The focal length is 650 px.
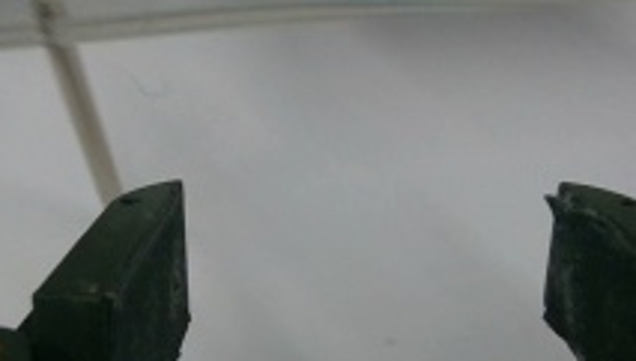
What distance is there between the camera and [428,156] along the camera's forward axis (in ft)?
0.61

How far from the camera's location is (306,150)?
187 mm

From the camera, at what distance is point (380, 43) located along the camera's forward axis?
0.708 feet

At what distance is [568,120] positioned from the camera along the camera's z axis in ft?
0.65

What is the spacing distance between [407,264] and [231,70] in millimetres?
85

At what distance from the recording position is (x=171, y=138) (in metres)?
0.19

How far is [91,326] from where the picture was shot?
6.8 cm

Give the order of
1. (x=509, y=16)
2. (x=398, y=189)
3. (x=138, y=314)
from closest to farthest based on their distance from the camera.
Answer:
(x=138, y=314) < (x=398, y=189) < (x=509, y=16)

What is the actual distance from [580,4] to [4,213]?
0.660ft

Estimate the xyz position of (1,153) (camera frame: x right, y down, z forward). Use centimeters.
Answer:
(-8.9, -0.8, 18.1)

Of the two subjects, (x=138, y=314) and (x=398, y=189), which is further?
(x=398, y=189)

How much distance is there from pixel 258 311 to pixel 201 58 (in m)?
0.09

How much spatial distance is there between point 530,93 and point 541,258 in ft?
0.20

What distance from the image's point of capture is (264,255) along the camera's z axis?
0.17 m

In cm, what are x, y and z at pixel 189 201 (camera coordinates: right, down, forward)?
(-3.5, 0.6, 17.4)

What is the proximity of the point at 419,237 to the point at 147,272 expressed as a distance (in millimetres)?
103

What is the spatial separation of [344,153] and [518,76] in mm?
66

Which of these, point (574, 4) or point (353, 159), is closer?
point (353, 159)

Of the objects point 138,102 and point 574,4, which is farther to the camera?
point 574,4

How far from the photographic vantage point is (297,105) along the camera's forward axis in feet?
0.65

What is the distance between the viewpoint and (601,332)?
8.5 centimetres

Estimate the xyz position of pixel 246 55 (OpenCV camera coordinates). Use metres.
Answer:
(-0.023, -0.041, 0.210)

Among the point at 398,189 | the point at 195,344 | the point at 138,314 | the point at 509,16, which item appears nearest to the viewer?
the point at 138,314
